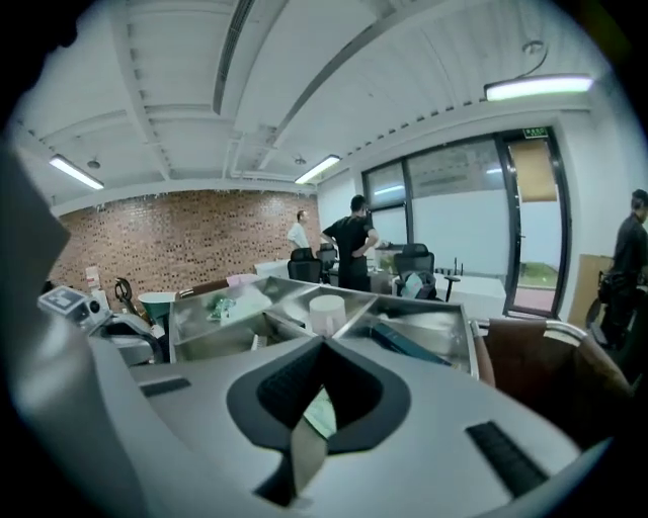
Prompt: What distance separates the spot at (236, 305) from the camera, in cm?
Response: about 39.5 cm

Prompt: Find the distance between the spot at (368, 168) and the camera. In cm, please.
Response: about 283.6 cm

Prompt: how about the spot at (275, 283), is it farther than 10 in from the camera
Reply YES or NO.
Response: YES

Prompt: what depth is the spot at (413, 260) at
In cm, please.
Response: about 174.0 cm

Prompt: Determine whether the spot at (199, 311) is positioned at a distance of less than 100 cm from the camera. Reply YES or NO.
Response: YES

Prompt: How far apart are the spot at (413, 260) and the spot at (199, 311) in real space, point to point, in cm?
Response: about 203.3 cm

